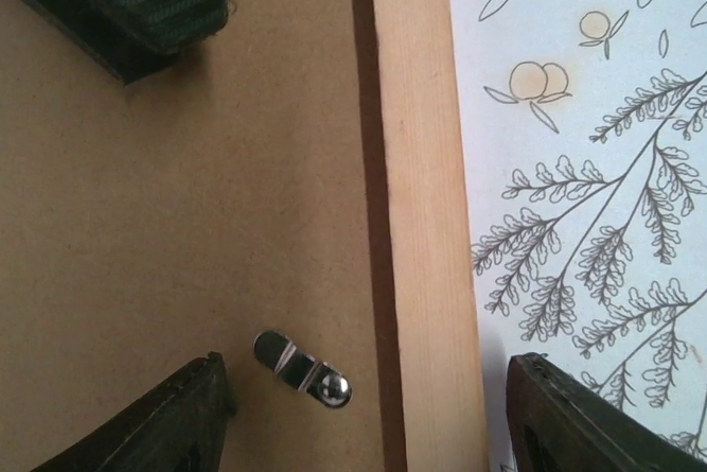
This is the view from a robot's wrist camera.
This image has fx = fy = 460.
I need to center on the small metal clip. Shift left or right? left
